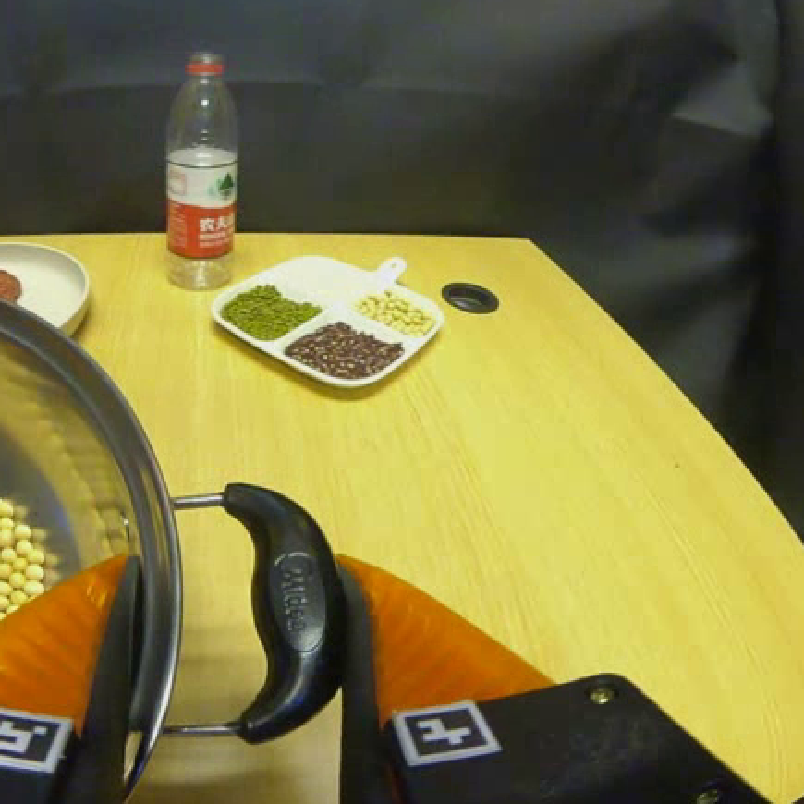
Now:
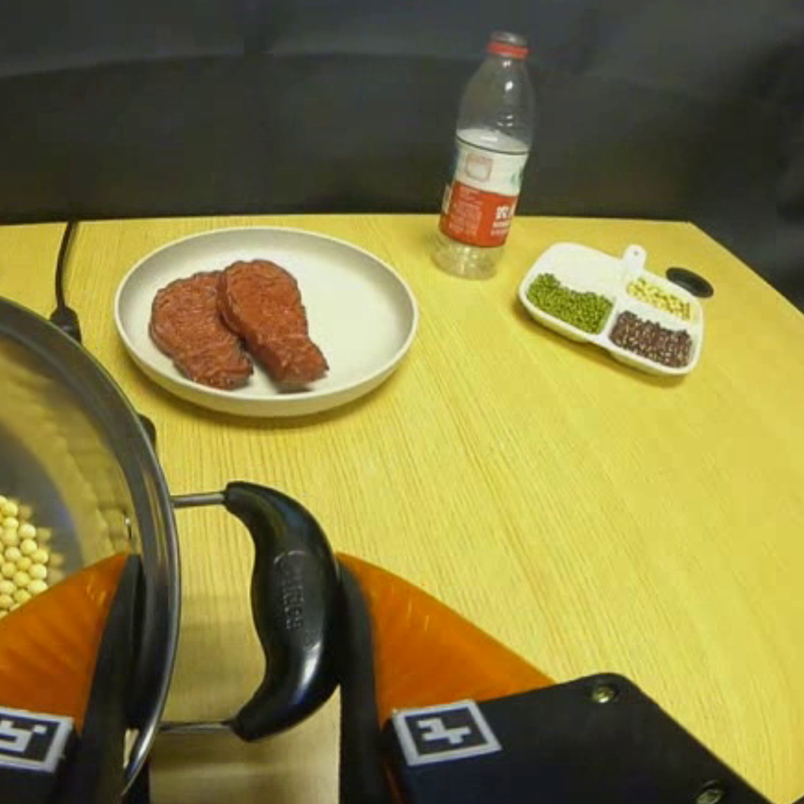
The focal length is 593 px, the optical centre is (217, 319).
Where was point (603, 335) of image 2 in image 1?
[280, 344]
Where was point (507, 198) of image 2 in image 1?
[211, 211]
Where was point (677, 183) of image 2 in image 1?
[493, 196]
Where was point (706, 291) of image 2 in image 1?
[490, 306]
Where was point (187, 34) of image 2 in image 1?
out of view
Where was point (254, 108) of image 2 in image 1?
[35, 140]
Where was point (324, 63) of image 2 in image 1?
[92, 97]
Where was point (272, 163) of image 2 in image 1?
[54, 188]
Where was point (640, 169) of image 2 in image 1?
[450, 182]
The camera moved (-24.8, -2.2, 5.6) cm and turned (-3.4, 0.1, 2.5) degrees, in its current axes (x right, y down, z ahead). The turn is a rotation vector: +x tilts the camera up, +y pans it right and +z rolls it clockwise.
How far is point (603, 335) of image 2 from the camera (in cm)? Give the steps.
Same point in image 1: (280, 344)
Lens distortion: too large to triangulate
Depth by eye ≈ 38.3 cm
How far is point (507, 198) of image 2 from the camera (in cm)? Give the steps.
Same point in image 1: (211, 211)
Lens distortion: too large to triangulate
Depth by eye ≈ 43.4 cm
